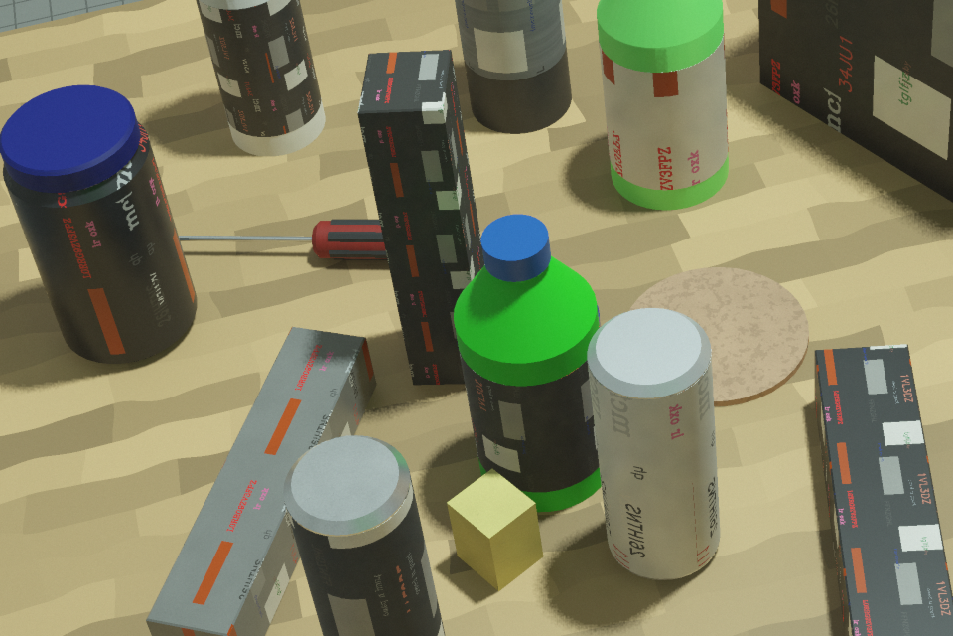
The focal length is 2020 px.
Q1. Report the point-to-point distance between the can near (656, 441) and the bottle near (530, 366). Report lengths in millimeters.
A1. 72 mm

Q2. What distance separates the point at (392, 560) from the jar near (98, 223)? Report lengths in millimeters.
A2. 272 mm

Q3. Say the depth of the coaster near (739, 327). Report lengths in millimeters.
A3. 1042 mm

